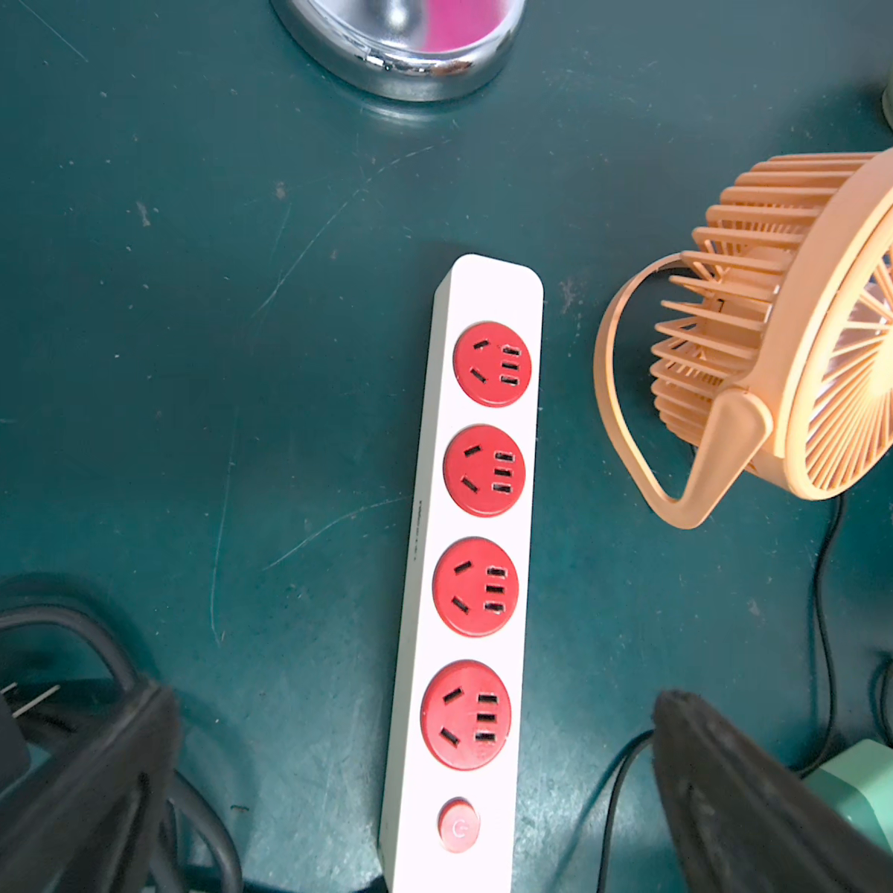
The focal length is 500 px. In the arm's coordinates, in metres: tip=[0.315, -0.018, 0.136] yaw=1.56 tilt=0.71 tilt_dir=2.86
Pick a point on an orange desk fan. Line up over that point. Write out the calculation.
Orange desk fan: pixel (828, 324)
Where the gripper would land: (350, 623)
Offset right in the picture: about 0.141 m
Offset up in the picture: about 0.096 m
Picture right, in the arm's axes = (cos(yaw), sin(yaw)) = (cos(1.56), sin(1.56)) = (0.011, 1.000)
Picture up, in the arm's axes = (-sin(yaw), cos(yaw)) = (-1.000, 0.011)
Move = offset right * picture right + offset up * picture up = 0.141 * (0.011, 1.000) + 0.096 * (-1.000, 0.011) = (-0.094, 0.142) m
Target = tip + move = (0.315, -0.018) + (-0.094, 0.142) = (0.221, 0.124) m
Distance to move = sqrt((-0.094)^2 + 0.142^2) = 0.170 m
Lined up before the move (within 0.02 m)? 0.170 >= 0.02, so no
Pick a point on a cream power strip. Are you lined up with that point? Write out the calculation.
Cream power strip: pixel (473, 542)
Where the gripper would land: (350, 623)
Offset right in the picture: about 0.045 m
Offset up in the picture: about 0.031 m
Picture right, in the arm's axes = (cos(yaw), sin(yaw)) = (cos(1.56), sin(1.56)) = (0.011, 1.000)
Picture up, in the arm's axes = (-sin(yaw), cos(yaw)) = (-1.000, 0.011)
Move = offset right * picture right + offset up * picture up = 0.045 * (0.011, 1.000) + 0.031 * (-1.000, 0.011) = (-0.031, 0.045) m
Target = tip + move = (0.315, -0.018) + (-0.031, 0.045) = (0.284, 0.027) m
Distance to move = sqrt((-0.031)^2 + 0.045^2) = 0.055 m
Lined up (within 0.02 m)? 0.055 >= 0.02, so no
